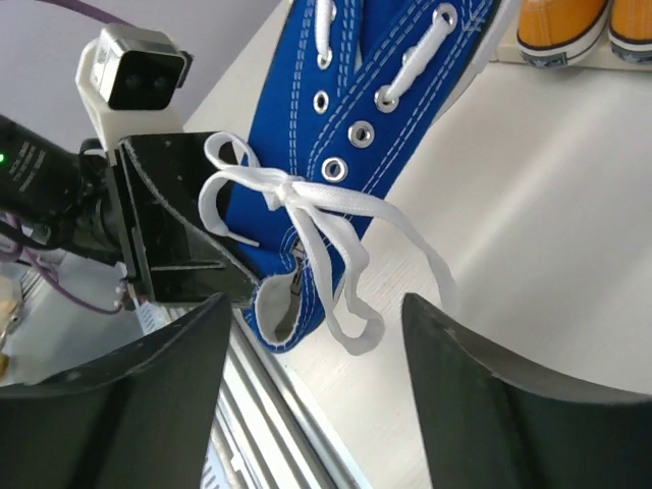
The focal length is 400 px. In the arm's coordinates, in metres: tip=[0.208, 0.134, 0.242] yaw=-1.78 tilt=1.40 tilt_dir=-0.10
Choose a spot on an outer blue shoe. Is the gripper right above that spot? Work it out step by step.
Outer blue shoe: pixel (363, 75)
Where the gripper would land: (469, 388)
Gap right in the picture ≈ 0.034 m, after correcting for the viewing angle (in raw pixels, the point is left of the landing spot)
Gap up in the picture ≈ 0.080 m
Picture right, in the arm's axes = (cos(yaw), sin(yaw)) = (cos(-1.78), sin(-1.78)) = (-0.208, -0.978)
Picture up, in the arm's axes = (-sin(yaw), cos(yaw)) = (0.978, -0.208)
Move = gap right × picture right + gap up × picture up = 0.034 × (-0.208, -0.978) + 0.080 × (0.978, -0.208) = (0.071, -0.050) m
Target = tip + move = (0.208, 0.134) + (0.071, -0.050) = (0.279, 0.084) m
Length of the move = √(0.071² + (-0.050)²) = 0.087 m
Lined up (within 0.02 m)? 0.087 ≥ 0.02, so no
